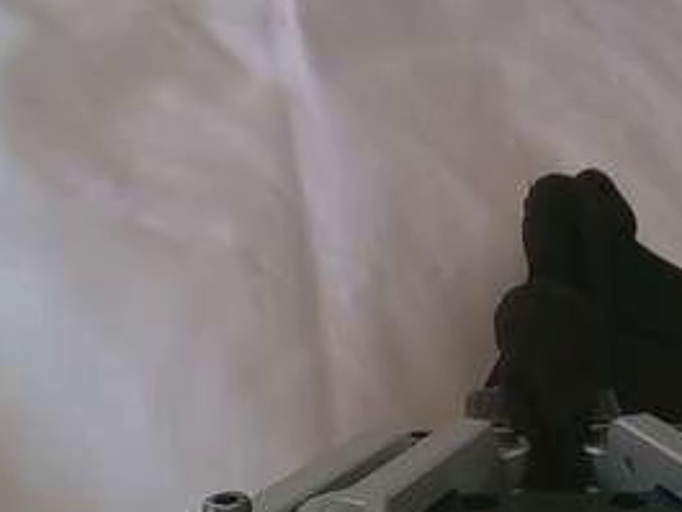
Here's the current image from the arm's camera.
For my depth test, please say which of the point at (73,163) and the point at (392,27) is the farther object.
point at (392,27)

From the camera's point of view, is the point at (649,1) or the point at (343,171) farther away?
point at (649,1)

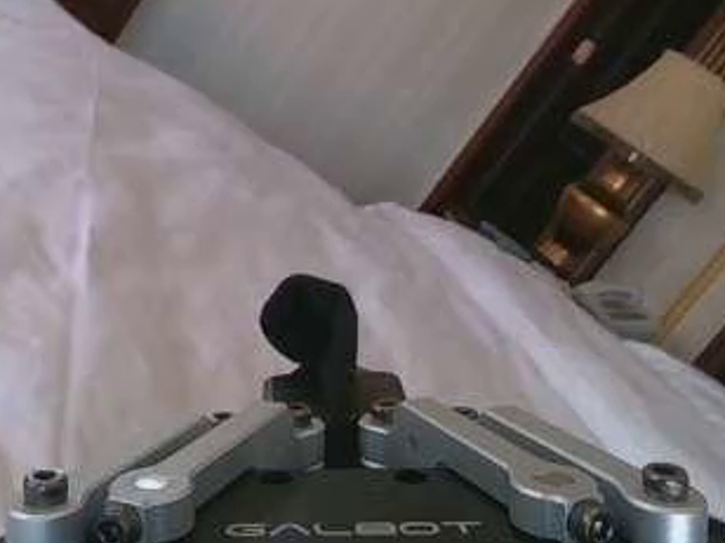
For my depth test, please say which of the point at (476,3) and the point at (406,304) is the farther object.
point at (476,3)

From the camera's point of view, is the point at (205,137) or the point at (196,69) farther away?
point at (196,69)

